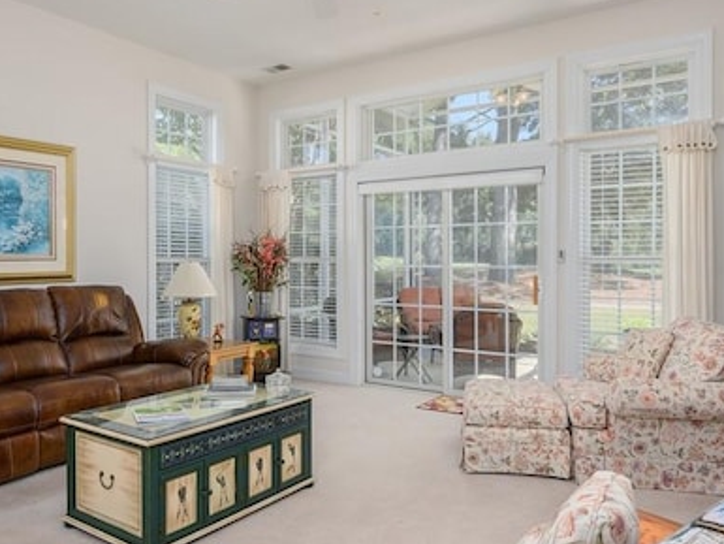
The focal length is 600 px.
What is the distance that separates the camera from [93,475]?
2.69m

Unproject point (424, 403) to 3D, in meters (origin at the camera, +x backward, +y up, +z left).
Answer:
(-5.41, -1.14, -0.52)

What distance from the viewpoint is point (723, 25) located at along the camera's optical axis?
4.57m

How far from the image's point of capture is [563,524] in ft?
4.14

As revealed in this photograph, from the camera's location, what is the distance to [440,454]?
13.3ft

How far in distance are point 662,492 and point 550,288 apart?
1.96 metres

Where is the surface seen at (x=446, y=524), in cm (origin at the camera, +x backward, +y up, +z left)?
(-300, -121, -39)

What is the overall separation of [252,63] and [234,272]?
85.7 inches

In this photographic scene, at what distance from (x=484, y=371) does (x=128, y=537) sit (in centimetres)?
372

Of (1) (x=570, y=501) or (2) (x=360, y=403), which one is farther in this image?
(2) (x=360, y=403)

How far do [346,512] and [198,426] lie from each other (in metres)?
0.91

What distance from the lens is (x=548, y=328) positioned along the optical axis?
5.22 metres

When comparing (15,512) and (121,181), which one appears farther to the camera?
(121,181)

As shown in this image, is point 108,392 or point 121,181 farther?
point 121,181

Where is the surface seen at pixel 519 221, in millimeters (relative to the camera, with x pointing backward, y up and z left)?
(-5404, 445, -1342)

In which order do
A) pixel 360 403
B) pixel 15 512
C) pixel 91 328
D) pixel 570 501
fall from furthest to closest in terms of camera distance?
pixel 360 403, pixel 91 328, pixel 15 512, pixel 570 501

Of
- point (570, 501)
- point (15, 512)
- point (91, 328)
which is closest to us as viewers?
point (570, 501)

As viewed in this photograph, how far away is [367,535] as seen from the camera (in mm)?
2854

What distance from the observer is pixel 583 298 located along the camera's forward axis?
5.13m

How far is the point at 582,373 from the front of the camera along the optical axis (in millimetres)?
5103

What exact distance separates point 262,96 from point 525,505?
5096 millimetres

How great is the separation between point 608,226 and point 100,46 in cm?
448

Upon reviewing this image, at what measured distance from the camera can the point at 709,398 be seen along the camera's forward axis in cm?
341
